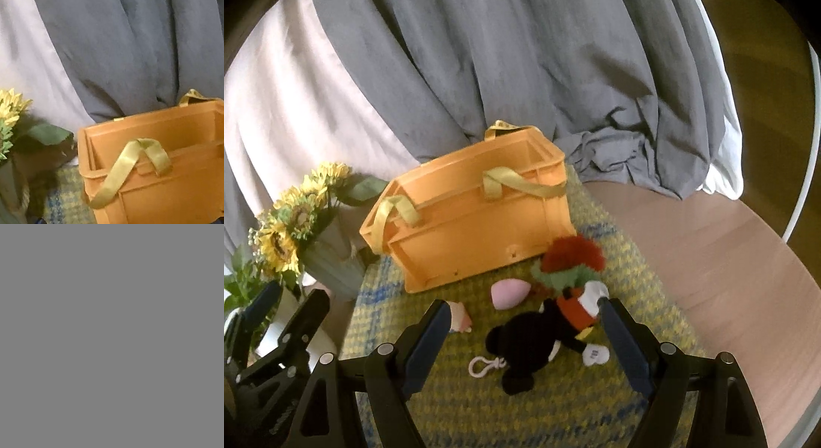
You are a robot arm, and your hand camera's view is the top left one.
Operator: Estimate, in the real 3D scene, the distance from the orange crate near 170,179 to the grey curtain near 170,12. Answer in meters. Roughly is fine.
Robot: 0.32
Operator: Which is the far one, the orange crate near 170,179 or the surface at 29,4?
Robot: surface at 29,4
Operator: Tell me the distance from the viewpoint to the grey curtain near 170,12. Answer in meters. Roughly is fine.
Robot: 0.43
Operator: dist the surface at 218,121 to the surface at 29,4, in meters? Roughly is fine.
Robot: 0.46
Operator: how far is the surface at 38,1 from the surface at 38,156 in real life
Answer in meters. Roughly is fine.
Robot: 0.32
